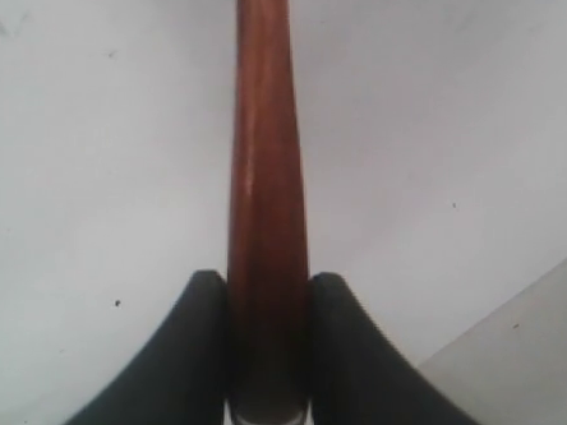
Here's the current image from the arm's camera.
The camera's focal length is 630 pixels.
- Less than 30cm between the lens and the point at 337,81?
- yes
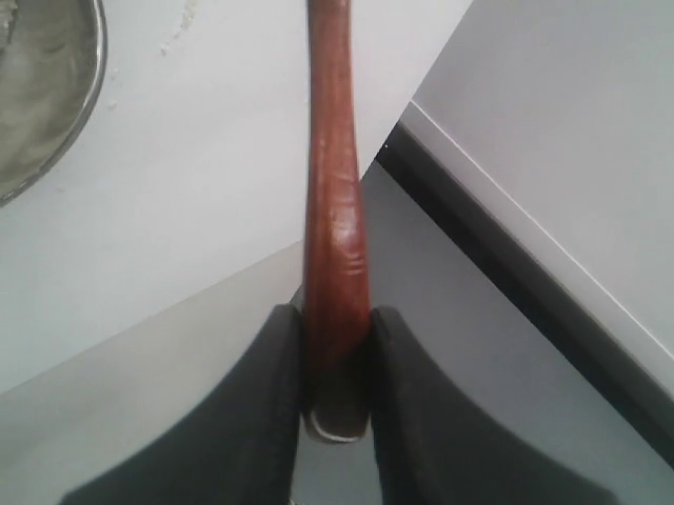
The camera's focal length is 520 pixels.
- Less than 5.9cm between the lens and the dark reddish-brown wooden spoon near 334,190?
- no
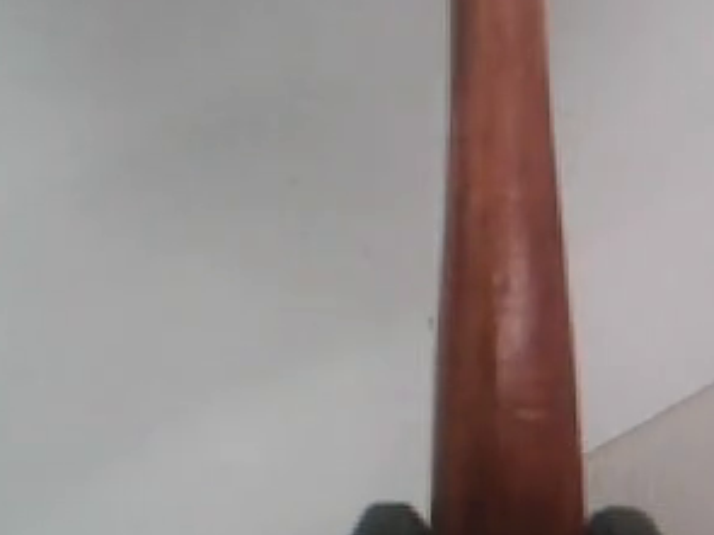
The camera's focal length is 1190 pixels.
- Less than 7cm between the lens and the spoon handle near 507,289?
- no
